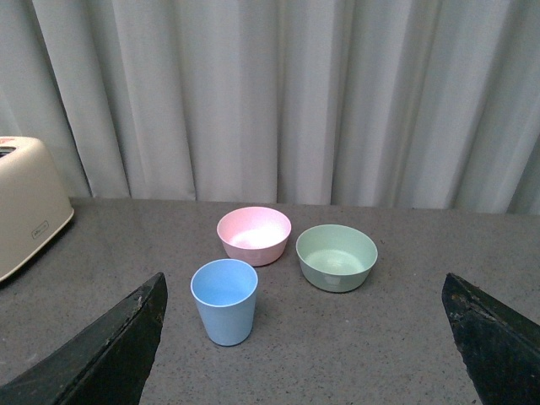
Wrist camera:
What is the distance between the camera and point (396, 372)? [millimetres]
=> Somewhere near 374 millimetres.
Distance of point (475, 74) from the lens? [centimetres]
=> Estimated at 56 centimetres.
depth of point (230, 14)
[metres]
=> 0.52 metres or so.
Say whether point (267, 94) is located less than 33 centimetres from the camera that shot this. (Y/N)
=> N
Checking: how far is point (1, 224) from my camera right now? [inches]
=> 19 inches, roughly.
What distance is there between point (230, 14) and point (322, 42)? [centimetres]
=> Around 15 centimetres.
